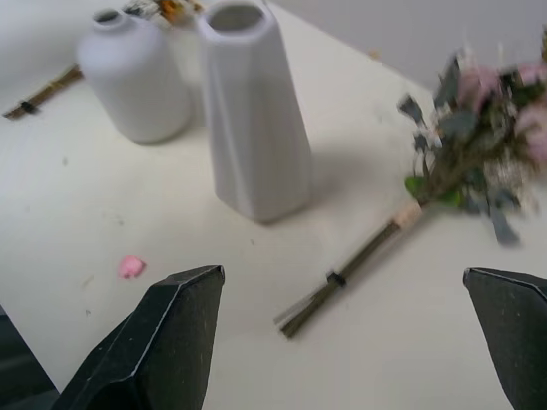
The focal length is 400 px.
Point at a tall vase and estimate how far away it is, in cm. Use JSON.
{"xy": [261, 153], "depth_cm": 26.5}
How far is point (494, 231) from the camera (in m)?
0.306
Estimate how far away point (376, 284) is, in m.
0.287
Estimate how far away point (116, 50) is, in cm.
29.3
